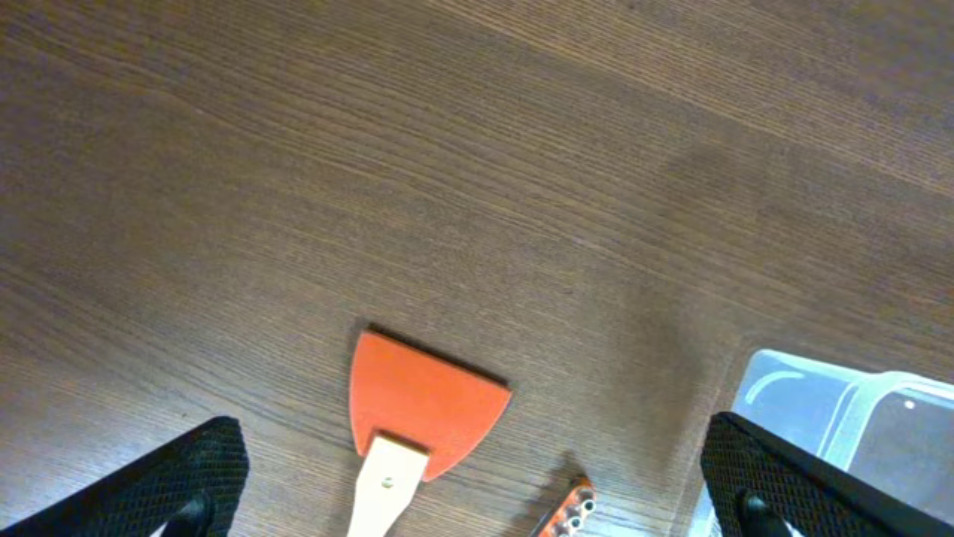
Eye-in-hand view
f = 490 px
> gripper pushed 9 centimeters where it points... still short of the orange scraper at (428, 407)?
Yes.
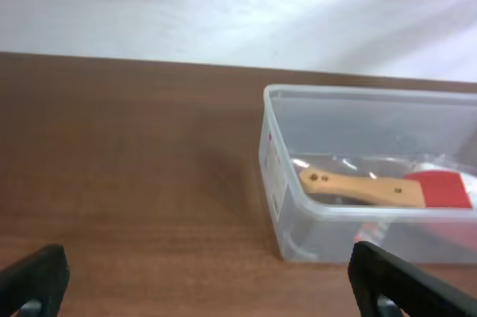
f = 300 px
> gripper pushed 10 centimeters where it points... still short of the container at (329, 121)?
Yes.
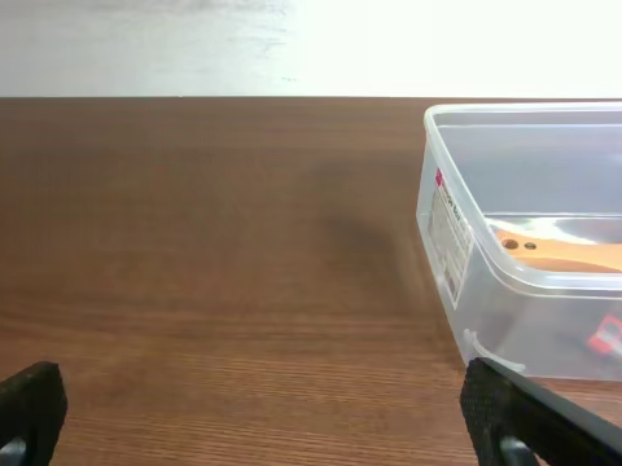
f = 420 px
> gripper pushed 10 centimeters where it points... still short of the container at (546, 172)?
Yes.
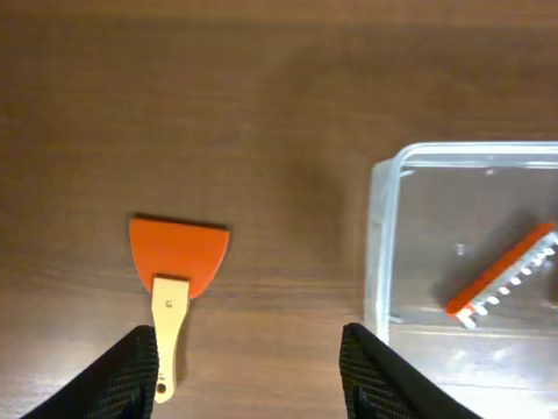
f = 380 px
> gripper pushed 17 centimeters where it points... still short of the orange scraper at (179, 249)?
Yes.
